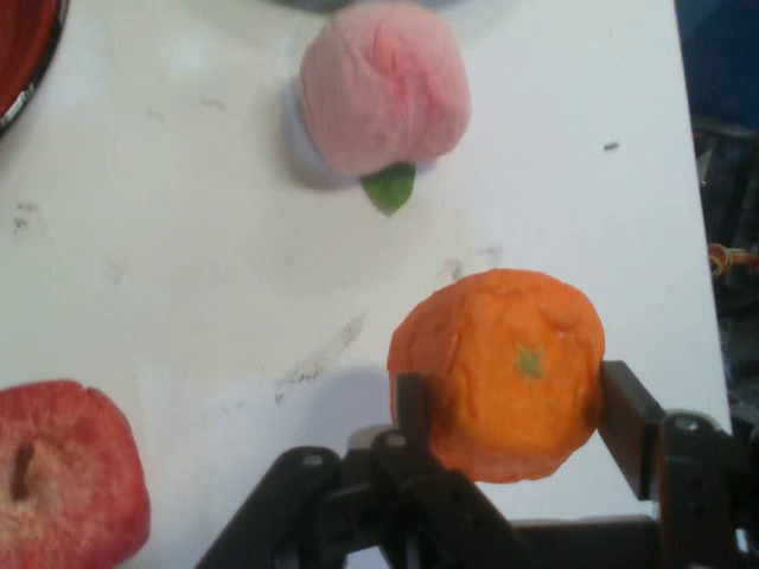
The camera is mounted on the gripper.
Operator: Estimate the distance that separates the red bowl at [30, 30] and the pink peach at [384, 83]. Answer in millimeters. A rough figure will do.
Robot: About 150 mm.
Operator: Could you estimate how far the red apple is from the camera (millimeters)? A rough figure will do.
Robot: About 209 mm.
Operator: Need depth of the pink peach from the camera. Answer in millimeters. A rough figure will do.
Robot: About 277 mm.
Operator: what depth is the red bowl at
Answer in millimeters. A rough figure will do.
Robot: About 298 mm.
